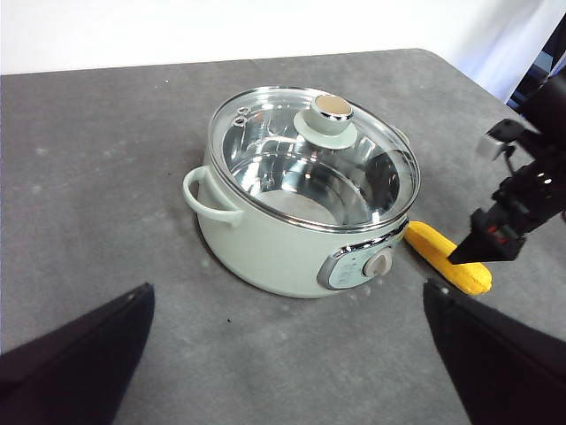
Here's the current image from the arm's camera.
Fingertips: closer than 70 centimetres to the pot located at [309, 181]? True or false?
True
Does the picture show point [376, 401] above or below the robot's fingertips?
Below
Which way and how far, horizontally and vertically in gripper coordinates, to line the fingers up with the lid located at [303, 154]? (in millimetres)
Right by 19 millimetres; down by 42 millimetres
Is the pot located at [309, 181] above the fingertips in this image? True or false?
True
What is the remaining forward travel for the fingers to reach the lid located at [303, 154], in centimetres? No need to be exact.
41 centimetres
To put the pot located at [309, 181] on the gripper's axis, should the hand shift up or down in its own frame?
Down
